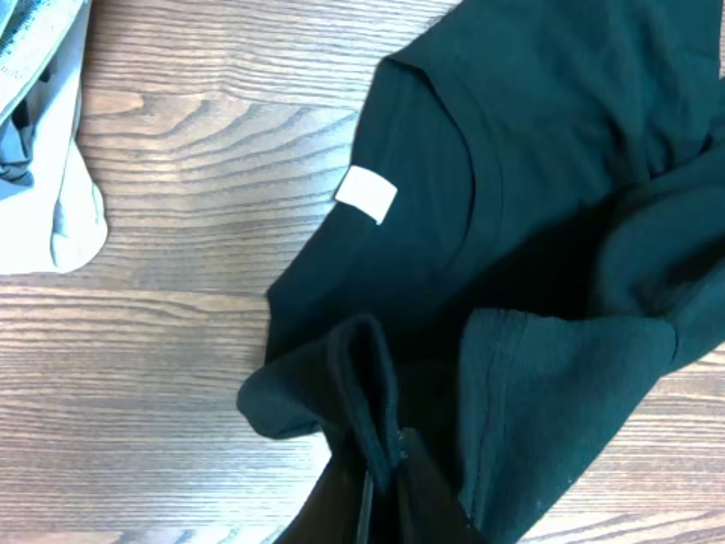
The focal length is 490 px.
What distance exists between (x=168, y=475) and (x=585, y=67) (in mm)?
385

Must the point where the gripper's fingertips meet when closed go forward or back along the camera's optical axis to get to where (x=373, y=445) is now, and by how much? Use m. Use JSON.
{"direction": "back", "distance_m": 0.019}

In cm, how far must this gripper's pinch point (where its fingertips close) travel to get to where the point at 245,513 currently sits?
28.7

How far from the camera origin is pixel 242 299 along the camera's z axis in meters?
0.324

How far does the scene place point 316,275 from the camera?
0.320m

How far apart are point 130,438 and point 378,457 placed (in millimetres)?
304

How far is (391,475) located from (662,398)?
362 mm

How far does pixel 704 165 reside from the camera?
32.0 centimetres

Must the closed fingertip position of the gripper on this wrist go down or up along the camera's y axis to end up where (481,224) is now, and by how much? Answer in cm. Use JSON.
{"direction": "up", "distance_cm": 6.6}

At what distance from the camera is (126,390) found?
323 millimetres

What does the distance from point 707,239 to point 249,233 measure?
0.294m

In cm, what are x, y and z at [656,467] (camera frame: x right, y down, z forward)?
(22.4, 14.9, 36.0)

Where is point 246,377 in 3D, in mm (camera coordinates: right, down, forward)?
(-76, 69, 329)

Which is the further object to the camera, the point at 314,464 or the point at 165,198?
the point at 314,464

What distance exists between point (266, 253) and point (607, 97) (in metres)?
0.247

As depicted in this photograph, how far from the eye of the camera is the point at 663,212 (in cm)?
30.6

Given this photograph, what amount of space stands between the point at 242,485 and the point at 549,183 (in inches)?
11.49

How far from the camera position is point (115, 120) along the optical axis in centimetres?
30.8

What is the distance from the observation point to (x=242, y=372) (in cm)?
32.8

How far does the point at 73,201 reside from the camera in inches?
11.28

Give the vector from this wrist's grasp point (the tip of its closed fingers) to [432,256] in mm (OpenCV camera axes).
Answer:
(43, -45, 230)

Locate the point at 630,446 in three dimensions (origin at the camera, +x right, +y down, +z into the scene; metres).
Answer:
(0.202, 0.131, 0.357)

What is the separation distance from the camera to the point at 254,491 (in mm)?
336

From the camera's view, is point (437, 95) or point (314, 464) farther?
point (314, 464)
